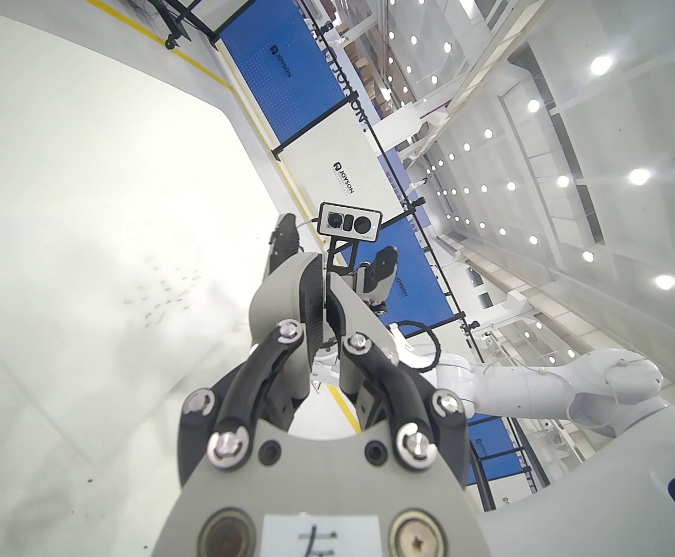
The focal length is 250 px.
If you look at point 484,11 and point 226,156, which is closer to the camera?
point 226,156

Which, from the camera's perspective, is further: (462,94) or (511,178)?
(511,178)

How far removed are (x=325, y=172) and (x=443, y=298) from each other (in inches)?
82.49

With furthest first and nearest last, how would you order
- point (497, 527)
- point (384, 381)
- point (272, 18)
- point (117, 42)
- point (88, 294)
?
point (272, 18)
point (117, 42)
point (497, 527)
point (88, 294)
point (384, 381)

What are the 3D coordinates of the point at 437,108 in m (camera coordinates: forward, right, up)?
(5.510, 2.467, 3.819)

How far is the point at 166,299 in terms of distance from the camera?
28.4cm

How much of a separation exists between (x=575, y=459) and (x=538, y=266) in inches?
154.35

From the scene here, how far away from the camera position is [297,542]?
4.6 centimetres

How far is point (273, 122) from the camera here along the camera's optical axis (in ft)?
9.363

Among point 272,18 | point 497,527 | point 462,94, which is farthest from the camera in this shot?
point 462,94

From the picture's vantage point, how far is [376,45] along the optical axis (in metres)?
5.645

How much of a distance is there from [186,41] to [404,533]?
3233 mm

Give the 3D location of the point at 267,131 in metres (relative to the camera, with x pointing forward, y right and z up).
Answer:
(2.896, -0.711, 1.714)

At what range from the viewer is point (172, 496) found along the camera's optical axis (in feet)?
0.691

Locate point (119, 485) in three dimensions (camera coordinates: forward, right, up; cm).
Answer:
(18.1, -16.4, -16.2)

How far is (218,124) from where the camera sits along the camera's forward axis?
1.848 feet

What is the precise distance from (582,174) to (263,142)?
5008mm

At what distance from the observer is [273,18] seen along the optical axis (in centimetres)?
247.6

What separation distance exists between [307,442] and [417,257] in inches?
123.45

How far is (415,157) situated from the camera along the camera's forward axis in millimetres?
6713

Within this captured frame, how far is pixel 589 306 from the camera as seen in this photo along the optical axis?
15.119 ft

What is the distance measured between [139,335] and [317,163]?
302.1cm

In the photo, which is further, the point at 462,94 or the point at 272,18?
the point at 462,94
